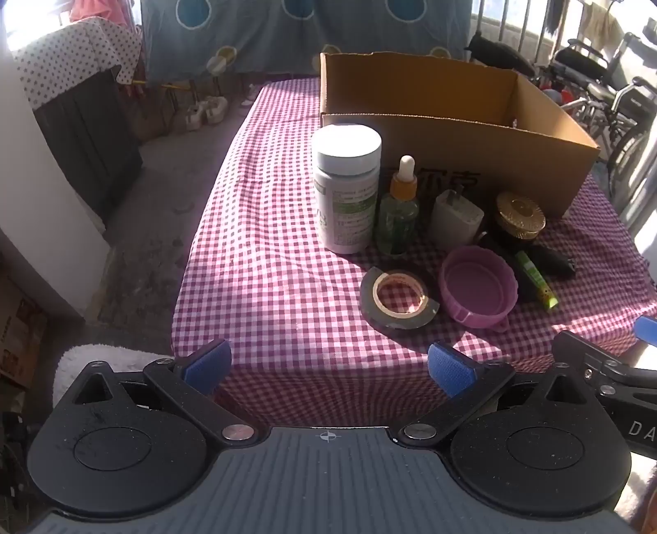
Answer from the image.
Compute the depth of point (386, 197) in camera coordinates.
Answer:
Roughly 22.7 cm.
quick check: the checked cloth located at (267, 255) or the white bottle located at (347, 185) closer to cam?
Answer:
The white bottle is the nearer one.
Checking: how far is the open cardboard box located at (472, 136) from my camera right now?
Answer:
Around 21.9 cm.
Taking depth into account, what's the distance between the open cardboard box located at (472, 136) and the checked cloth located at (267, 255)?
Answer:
Just about 20.4 cm.
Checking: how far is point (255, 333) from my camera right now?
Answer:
22.6 cm or so.
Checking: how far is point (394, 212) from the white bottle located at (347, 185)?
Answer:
About 4.5 cm, straight-line.
